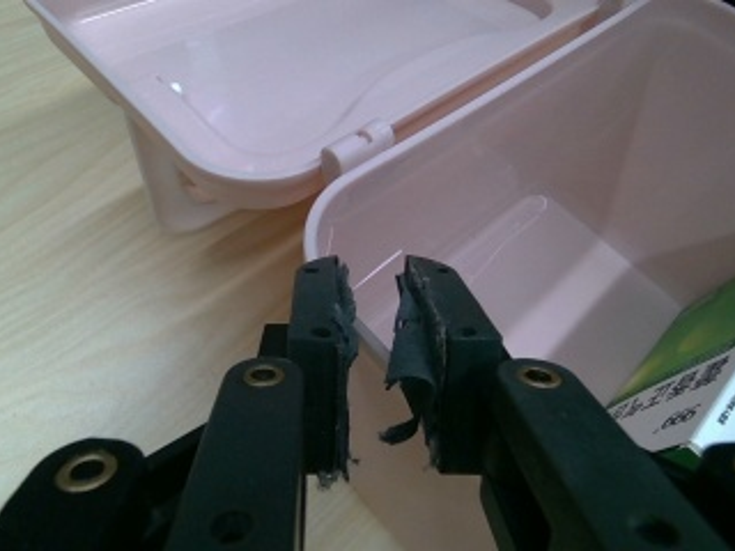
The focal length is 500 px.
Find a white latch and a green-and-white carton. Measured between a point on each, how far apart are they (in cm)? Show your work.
White latch: pixel (359, 145), depth ≈ 13.3 cm
Green-and-white carton: pixel (722, 386), depth ≈ 15.2 cm
Offset in the image plane ≈ 13.2 cm
Depth offset = 15.2 − 13.3 = 1.9 cm
Total distance = √(offset in the image plane² + depth offset²) = √(13.2² + 1.9²) = 13.3 cm
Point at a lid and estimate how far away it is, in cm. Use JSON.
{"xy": [253, 79], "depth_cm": 19.3}
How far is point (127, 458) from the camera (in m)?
0.061
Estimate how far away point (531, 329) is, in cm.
26.2
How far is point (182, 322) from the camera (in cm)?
23.7
